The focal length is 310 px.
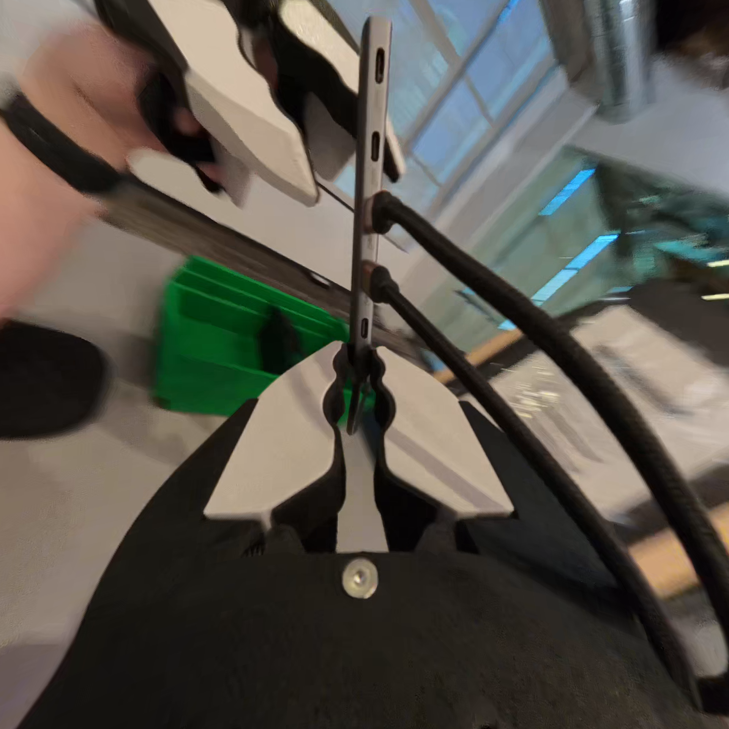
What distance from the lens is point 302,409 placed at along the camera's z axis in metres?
0.091

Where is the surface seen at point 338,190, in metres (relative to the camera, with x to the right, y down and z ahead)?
(-0.241, -1.588, 2.796)

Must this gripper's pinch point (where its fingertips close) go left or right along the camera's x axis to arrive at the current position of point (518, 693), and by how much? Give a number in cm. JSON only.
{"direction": "right", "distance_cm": 2.1}

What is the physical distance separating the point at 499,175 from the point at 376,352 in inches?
149.65

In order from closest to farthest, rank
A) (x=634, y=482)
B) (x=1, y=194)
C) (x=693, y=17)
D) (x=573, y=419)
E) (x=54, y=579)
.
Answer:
1. (x=1, y=194)
2. (x=54, y=579)
3. (x=634, y=482)
4. (x=573, y=419)
5. (x=693, y=17)

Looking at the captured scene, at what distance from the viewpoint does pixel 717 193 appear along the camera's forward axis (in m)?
2.032

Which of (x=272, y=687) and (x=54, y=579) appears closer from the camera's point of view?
(x=272, y=687)

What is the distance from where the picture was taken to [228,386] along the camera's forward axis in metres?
0.349

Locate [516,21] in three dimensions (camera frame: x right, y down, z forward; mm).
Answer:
(1185, -2671, 2384)

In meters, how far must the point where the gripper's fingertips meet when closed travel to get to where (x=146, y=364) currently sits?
0.357

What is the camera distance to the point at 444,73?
246.5cm

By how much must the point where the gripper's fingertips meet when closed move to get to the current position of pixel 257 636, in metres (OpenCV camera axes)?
(-0.014, 0.046, -0.101)

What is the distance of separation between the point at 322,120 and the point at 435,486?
182 mm

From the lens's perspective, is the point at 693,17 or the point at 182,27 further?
the point at 693,17

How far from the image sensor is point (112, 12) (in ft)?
0.336

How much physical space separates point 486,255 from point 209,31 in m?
3.794

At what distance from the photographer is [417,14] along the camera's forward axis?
2.163 metres

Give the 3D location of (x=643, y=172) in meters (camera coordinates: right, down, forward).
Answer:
(2.186, -1.509, 2.400)

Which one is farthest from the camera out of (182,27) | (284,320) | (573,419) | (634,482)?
(284,320)

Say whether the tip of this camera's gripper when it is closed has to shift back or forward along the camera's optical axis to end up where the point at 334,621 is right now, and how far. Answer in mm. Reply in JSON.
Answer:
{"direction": "back", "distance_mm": 100}

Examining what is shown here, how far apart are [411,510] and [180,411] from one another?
0.369 m

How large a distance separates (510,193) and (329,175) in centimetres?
351.4

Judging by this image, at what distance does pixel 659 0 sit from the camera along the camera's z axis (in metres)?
2.304

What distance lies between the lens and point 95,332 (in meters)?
0.365

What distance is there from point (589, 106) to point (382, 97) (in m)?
3.842

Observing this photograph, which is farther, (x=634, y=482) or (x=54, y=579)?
(x=634, y=482)

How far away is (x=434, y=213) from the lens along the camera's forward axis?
3.328 m
